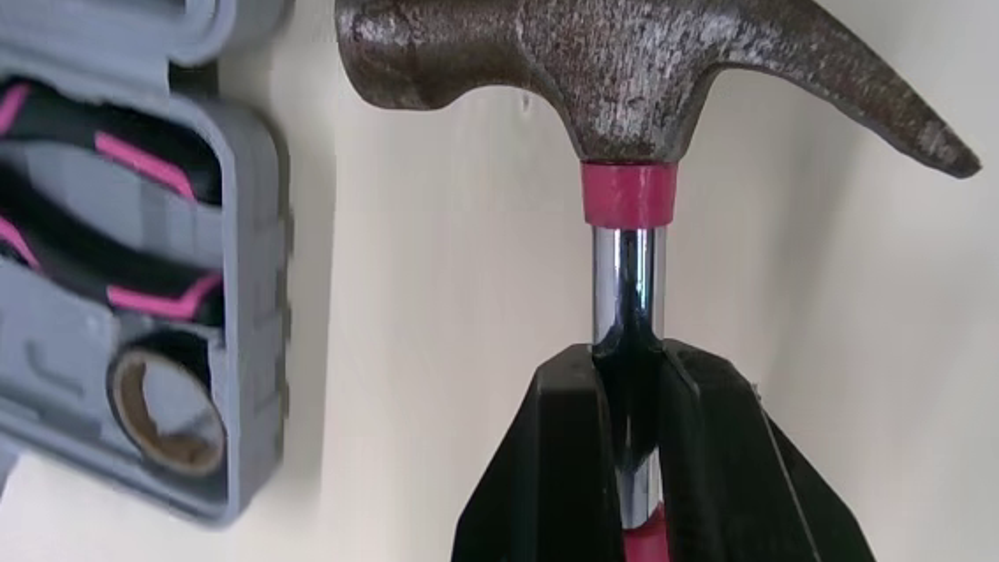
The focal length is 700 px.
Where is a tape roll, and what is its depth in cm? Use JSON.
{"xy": [189, 450], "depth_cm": 19.3}
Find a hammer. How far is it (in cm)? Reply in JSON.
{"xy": [617, 22], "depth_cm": 8.4}
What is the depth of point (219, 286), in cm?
16.7
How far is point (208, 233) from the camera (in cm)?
16.8
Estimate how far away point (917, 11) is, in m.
0.113
